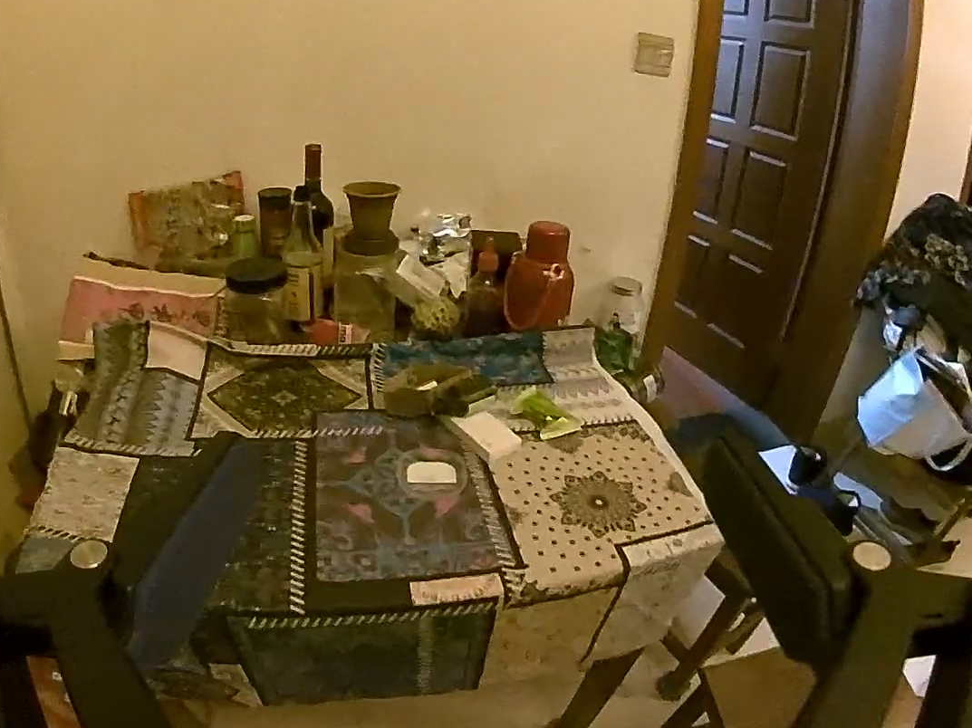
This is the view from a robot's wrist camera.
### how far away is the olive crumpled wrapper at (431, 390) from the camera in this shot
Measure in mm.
~658 millimeters

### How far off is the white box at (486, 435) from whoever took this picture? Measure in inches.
~24.8 inches

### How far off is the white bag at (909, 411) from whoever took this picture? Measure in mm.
~1090 millimeters

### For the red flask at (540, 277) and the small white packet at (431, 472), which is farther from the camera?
the red flask

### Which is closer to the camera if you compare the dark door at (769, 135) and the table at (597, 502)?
the table

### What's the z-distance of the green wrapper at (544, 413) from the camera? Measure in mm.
~681 millimeters

